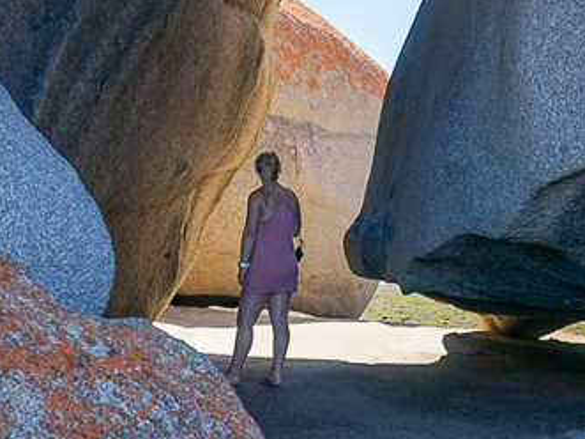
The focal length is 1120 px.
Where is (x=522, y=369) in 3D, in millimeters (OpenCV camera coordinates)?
(1492, 961, 7355)

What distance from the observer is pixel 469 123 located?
206 inches

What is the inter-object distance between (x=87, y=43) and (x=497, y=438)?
2701 mm

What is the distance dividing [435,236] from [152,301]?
3.43m

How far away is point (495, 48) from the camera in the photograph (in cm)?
517

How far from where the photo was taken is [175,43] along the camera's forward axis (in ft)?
21.8

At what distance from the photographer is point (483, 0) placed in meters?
5.51

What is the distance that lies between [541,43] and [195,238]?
4751 mm

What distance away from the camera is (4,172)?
10.3 ft

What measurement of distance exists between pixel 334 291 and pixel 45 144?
36.9 ft

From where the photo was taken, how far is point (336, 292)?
1450 cm

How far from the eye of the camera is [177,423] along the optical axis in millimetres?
2149

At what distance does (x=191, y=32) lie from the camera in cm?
681

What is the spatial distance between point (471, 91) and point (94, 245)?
268cm

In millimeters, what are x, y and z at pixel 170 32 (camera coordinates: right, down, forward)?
(-709, -1087, 6492)

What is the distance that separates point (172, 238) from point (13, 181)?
5192mm

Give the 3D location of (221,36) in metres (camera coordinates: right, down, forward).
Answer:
(-0.46, -1.20, 7.29)

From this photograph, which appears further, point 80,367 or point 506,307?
point 506,307

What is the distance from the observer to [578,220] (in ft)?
16.1
